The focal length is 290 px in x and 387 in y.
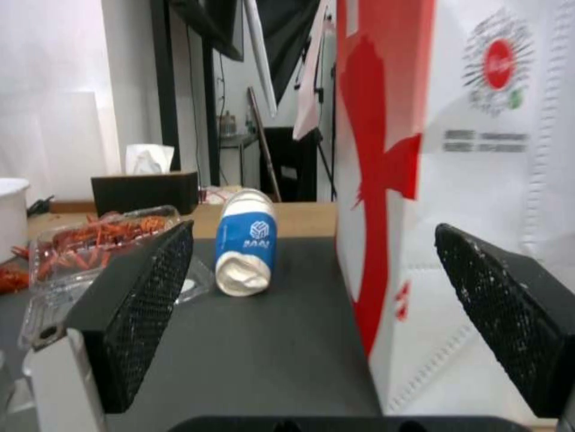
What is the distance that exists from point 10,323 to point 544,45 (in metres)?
0.542

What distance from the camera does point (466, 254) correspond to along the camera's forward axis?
0.103 metres

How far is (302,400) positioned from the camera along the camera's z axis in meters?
0.240

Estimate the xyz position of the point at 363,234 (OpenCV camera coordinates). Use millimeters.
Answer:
(67, 14, 262)

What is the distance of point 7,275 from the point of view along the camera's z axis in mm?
408

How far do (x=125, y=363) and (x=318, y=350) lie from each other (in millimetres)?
239

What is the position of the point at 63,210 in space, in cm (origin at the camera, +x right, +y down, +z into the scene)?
(-60.8, -0.7, 77.3)

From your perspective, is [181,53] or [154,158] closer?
[154,158]

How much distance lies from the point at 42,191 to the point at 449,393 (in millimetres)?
1018

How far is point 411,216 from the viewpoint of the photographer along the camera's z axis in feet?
0.605

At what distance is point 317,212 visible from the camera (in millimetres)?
733

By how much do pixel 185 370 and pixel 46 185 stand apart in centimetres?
79.8

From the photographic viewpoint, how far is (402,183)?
0.187 metres

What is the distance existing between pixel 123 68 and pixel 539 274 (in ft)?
3.175

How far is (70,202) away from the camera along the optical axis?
0.782 m

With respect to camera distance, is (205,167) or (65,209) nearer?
(65,209)

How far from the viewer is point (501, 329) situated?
87mm

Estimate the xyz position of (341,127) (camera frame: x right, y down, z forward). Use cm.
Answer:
(6.0, -7.5, 33.3)

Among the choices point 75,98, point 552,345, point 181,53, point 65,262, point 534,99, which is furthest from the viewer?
point 181,53

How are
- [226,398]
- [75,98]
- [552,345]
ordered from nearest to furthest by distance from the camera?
[552,345] < [226,398] < [75,98]

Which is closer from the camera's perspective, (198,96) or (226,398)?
(226,398)

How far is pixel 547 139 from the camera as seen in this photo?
17.3 centimetres

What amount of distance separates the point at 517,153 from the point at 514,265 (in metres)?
0.119
